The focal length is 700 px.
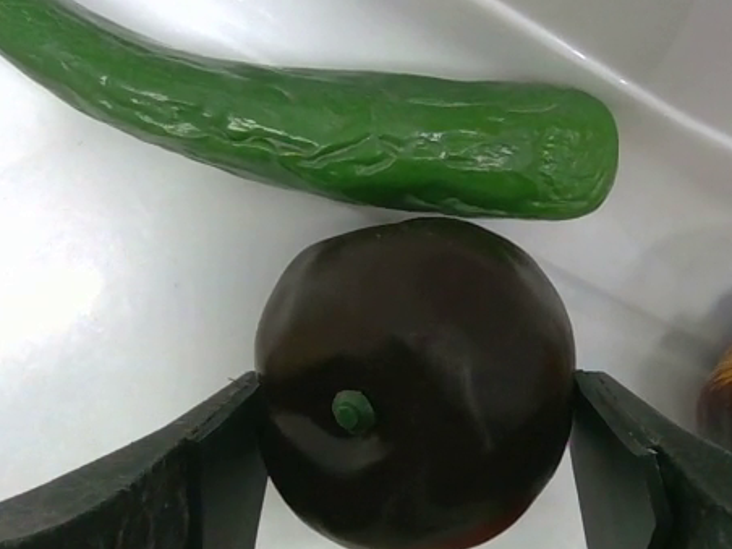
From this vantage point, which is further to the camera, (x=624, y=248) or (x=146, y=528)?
(x=624, y=248)

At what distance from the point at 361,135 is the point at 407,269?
2.9cm

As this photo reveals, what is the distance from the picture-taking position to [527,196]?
13.5cm

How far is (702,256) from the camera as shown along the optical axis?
17.0cm

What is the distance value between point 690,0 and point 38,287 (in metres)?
0.153

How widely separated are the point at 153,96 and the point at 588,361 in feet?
0.382

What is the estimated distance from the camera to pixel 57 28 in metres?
0.132

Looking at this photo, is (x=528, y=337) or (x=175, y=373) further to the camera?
(x=175, y=373)

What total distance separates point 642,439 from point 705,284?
0.302ft

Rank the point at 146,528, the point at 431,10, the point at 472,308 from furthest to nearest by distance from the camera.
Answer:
1. the point at 431,10
2. the point at 472,308
3. the point at 146,528

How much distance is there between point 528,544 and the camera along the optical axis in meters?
0.178

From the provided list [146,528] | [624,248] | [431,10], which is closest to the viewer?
[146,528]

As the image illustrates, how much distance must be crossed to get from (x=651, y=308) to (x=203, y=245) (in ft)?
0.362

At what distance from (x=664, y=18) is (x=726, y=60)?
0.019 metres

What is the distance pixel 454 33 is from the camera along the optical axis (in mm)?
146

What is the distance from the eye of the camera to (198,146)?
135 millimetres

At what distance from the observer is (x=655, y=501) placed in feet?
0.277

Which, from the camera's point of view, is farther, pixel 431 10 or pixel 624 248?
pixel 624 248

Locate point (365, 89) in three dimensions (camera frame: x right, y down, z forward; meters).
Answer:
(0.000, -0.035, 0.135)

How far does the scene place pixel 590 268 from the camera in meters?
0.169

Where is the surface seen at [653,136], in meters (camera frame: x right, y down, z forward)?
(0.067, -0.032, 0.156)

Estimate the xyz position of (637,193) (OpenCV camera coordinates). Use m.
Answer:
(0.066, -0.020, 0.163)

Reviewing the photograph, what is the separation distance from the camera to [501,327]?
0.376ft
